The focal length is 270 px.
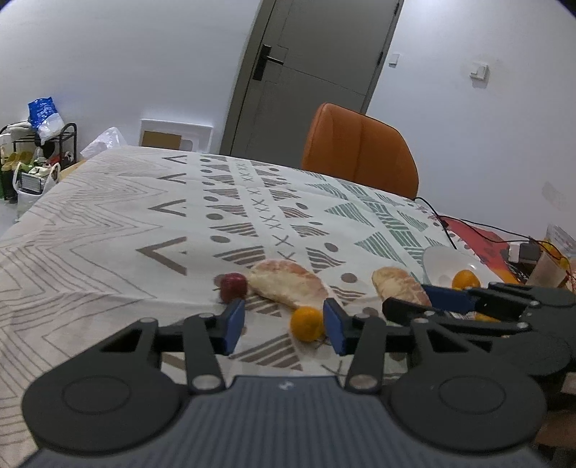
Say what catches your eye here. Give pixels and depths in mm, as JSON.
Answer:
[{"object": "small red fruit", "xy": [233, 286], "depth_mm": 186}, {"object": "orange chair", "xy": [359, 151], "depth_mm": 821}, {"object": "rack", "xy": [72, 139], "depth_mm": 1200}, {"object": "red mat", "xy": [478, 237], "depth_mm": 606}]

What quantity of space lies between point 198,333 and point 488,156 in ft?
3.882

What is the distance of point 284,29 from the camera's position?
1228 mm

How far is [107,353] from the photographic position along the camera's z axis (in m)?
0.062

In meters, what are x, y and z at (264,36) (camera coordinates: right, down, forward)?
(-0.124, -1.198, 1.233)

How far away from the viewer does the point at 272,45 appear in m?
1.277

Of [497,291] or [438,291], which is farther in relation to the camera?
[438,291]

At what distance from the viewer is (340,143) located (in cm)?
75.3

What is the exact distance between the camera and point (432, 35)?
1.010 m

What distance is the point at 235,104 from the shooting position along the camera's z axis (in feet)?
4.745

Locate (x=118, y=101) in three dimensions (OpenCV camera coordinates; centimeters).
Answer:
(-100.7, -83.7, 121.8)

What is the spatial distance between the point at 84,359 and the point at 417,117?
1.549 meters

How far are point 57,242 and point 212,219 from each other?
16.3 centimetres

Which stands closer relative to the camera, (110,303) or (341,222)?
(110,303)

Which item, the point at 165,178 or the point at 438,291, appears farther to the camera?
the point at 165,178

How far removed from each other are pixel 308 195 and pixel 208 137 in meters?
1.324

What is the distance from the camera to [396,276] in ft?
0.683

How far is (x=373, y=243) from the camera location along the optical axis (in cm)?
33.8
